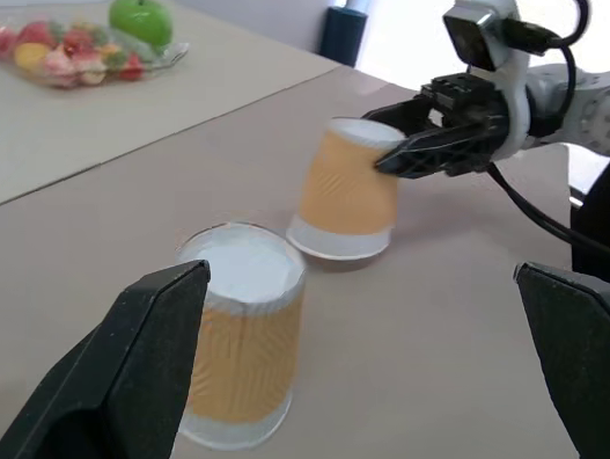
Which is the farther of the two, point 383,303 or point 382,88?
point 382,88

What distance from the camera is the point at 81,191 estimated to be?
350 millimetres

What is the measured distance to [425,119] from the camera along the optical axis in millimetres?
390

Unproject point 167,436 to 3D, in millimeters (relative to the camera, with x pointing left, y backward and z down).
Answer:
(23, -76, 35)

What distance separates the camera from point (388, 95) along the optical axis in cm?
71.1

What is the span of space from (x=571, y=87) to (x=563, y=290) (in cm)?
33.5

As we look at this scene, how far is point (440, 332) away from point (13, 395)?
0.238m

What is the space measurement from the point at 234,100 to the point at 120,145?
0.186 metres

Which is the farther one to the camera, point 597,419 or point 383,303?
point 383,303

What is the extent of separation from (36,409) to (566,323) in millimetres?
84

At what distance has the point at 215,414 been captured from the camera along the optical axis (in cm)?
19.8

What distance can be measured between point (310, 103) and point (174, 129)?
0.210 meters

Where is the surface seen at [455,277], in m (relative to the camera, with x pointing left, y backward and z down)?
(-0.115, -0.343, 0.037)

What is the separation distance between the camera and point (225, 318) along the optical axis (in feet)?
0.566

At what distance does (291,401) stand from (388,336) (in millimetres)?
81

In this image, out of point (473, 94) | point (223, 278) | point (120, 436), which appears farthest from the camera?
point (473, 94)

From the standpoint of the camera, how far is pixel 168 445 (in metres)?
0.076

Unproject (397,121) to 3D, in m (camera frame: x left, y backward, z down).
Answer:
(-0.078, -0.385, -0.091)

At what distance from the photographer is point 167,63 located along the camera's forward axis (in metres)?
0.586

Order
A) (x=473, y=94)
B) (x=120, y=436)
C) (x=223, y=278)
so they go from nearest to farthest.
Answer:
(x=120, y=436)
(x=223, y=278)
(x=473, y=94)

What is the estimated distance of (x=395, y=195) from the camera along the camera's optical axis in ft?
1.118

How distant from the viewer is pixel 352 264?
0.334m

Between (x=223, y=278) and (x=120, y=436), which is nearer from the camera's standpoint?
(x=120, y=436)
